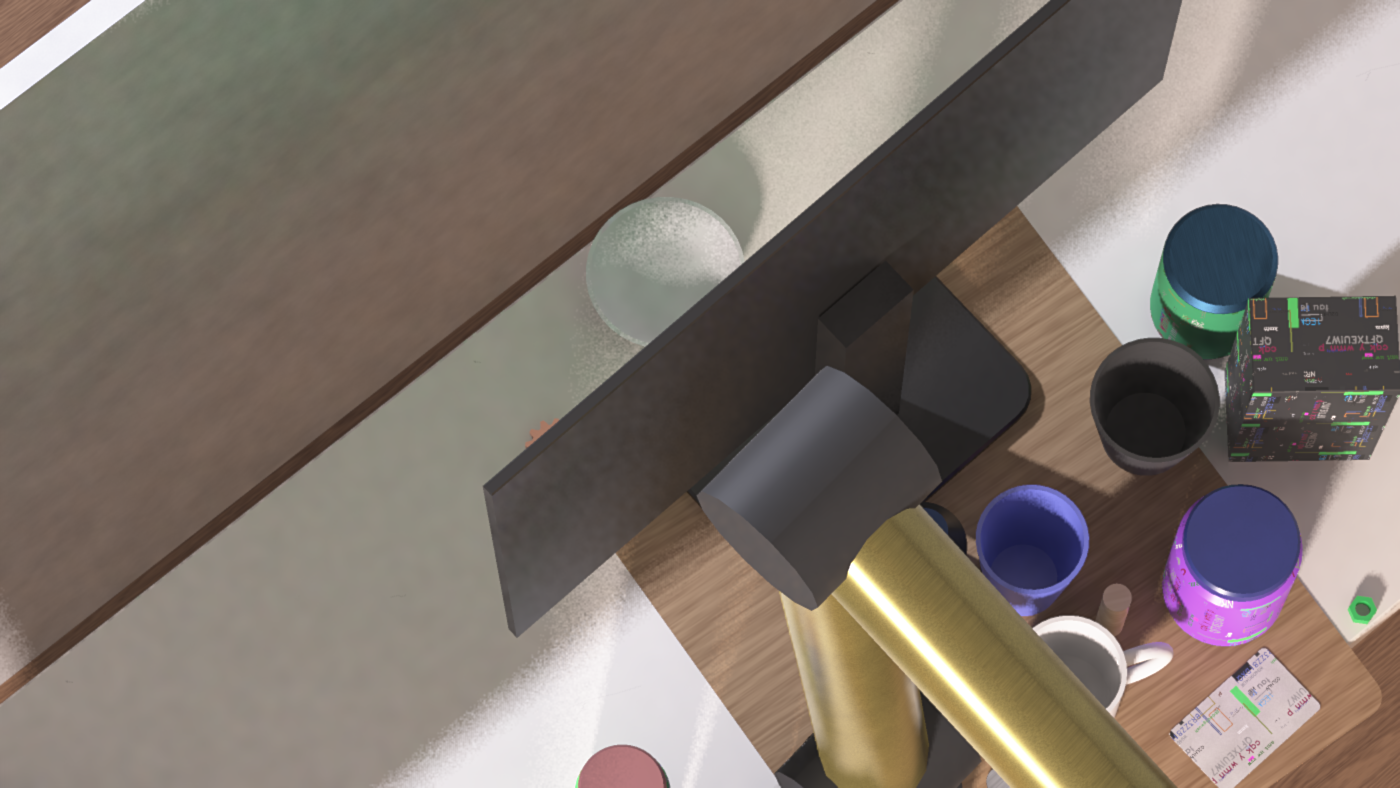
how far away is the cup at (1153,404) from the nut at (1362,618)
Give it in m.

0.20 metres

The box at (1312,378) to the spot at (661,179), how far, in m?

0.99 metres

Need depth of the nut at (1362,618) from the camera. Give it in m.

3.22 metres

